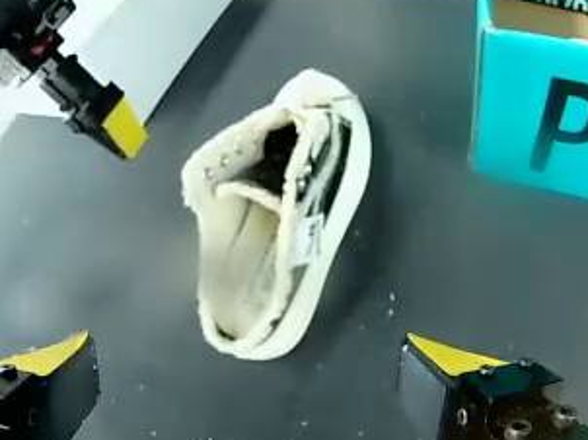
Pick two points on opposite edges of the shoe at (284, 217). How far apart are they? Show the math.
Real span: about 13.2 cm
Endpoints: (181, 175), (340, 240)
Span in pixels = sqrt((340 - 181)^2 + (240 - 175)^2) = 172 px
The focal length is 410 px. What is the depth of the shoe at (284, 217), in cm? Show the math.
Depth = focal length * real span / span in pixels = 410 * 13.2 / 172 = 31.5 cm
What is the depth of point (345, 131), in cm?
33.3
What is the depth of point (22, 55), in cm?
19.8
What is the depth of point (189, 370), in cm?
32.4
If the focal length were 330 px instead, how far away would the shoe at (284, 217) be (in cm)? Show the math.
Depth = focal length * real span / span in pixels = 330 * 13.2 / 172 = 25.3 cm
